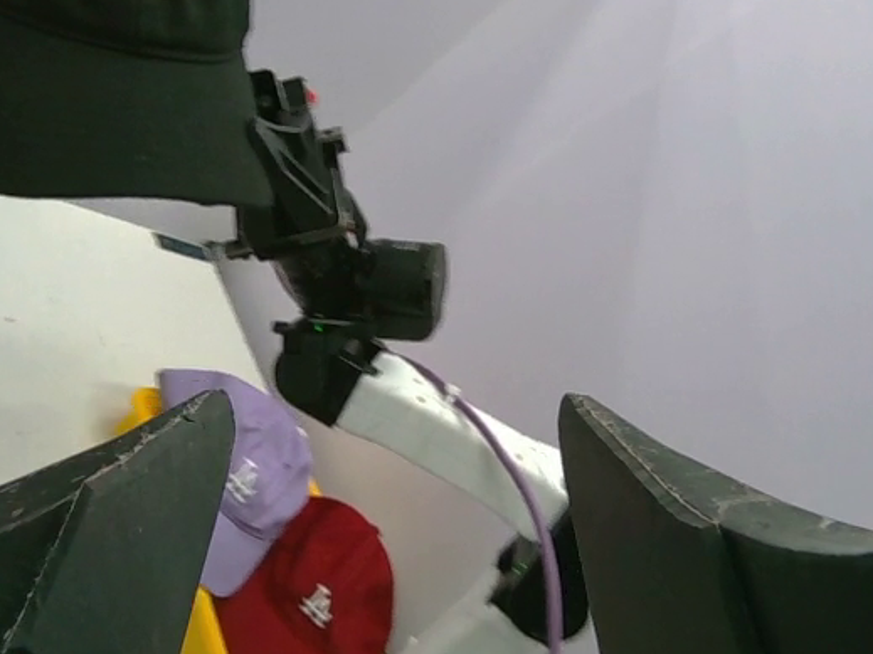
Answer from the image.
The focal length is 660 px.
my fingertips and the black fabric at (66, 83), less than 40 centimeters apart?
Yep.
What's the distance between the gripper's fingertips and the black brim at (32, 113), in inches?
Around 8.2 inches.
